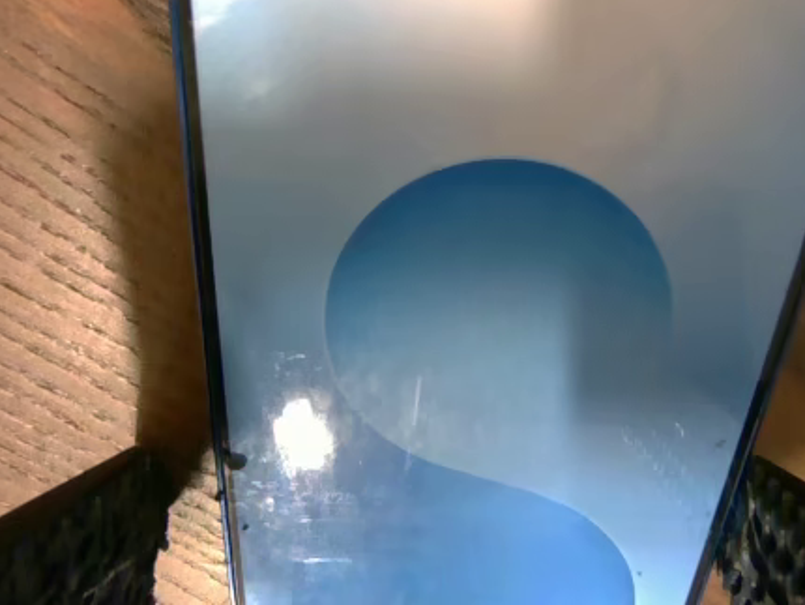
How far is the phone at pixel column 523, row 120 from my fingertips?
approx 5.8 centimetres
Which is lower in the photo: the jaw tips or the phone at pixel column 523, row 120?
the jaw tips
